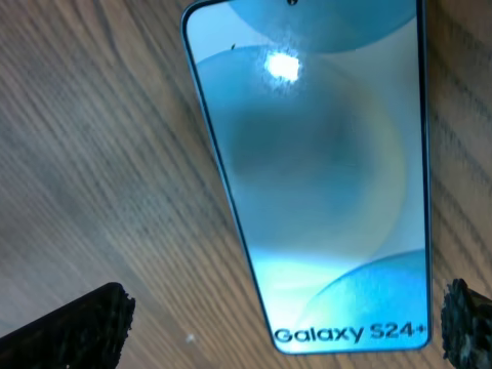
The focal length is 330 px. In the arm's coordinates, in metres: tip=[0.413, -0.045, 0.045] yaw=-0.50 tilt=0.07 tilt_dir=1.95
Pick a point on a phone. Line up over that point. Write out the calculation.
Phone: pixel (306, 66)
Going straight down, the gripper lands at: (294, 231)
Offset right in the image ≈ 0.003 m
Offset up in the image ≈ 0.062 m
Image right, in the arm's axes = (cos(yaw), sin(yaw)) = (cos(-0.50), sin(-0.50)) = (0.878, -0.479)
Image up, in the arm's axes = (-sin(yaw), cos(yaw)) = (0.479, 0.878)
Move = offset right × image right + offset up × image up = 0.003 × (0.878, -0.479) + 0.062 × (0.479, 0.878) = (0.032, 0.053) m
Target = tip + move = (0.413, -0.045) + (0.032, 0.053) = (0.445, 0.008) m
Length of the move = √(0.032² + 0.053²) = 0.062 m
Lined up before the move (within 0.02 m)? 0.062 ≥ 0.02, so no
